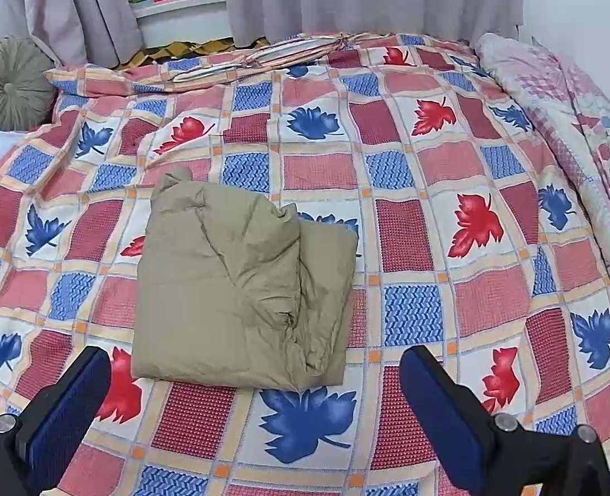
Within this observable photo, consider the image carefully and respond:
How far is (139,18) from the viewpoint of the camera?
97.4cm

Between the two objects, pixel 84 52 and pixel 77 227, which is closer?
pixel 77 227

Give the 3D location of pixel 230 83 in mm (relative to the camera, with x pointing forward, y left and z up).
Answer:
(825, 186, 439)

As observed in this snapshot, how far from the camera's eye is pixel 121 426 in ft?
1.32

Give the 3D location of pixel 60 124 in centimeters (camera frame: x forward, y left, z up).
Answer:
(70.3, 64.1, 34.2)

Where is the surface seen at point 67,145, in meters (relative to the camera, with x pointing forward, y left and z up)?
(0.677, 0.582, 0.263)

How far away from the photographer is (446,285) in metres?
0.54

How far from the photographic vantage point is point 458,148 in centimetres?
67.6

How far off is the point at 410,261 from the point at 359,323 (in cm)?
14.5

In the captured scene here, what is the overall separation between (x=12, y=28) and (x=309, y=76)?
107.2 cm

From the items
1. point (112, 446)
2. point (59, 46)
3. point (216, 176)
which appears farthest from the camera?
point (59, 46)

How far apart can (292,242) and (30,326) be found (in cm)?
51.7

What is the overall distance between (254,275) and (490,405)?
15.35 inches

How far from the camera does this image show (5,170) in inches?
22.44

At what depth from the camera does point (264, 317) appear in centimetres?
41.7

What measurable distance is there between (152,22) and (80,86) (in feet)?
1.49

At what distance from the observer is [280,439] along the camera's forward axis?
0.41 m

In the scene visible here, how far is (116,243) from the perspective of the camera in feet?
1.91

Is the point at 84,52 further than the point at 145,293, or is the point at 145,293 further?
the point at 84,52

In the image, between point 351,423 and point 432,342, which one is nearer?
point 351,423

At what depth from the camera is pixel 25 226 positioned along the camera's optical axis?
1.877 feet

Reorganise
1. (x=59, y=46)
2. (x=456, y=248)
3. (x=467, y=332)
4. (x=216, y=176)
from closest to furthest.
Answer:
(x=467, y=332) → (x=456, y=248) → (x=216, y=176) → (x=59, y=46)

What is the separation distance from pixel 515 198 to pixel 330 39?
0.67 metres
